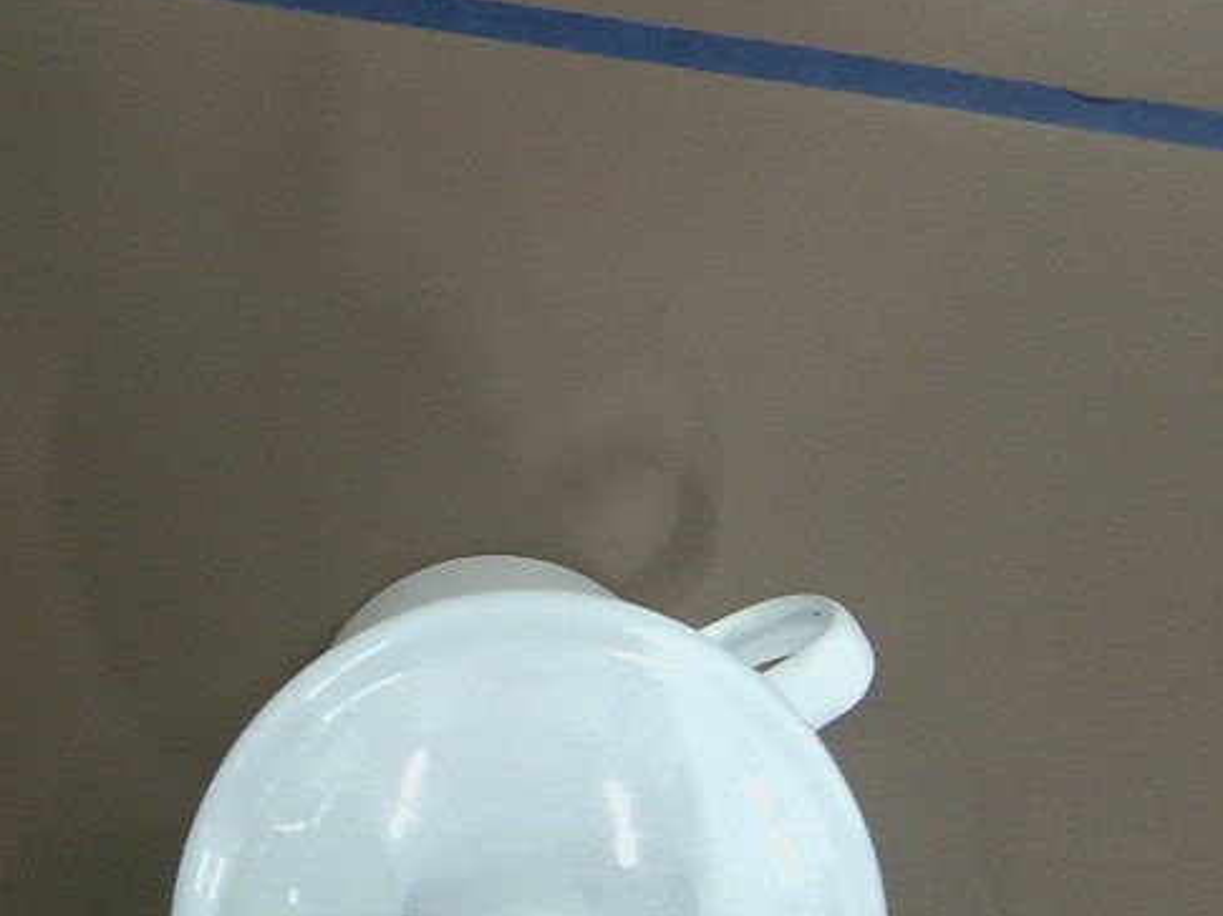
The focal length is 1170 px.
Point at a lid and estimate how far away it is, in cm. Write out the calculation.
Pixel: (525, 763)
Endpoints: (220, 774), (838, 774)
Size in the image = 838 − 220 = 618 px
Actual size ≈ 9.1 cm
Depth = focal length × actual size ÷ size in the image = 1170 × 9.1 ÷ 618 = 17.2 cm
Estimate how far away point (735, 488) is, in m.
0.297
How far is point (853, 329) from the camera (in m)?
0.297
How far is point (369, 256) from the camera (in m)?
0.297
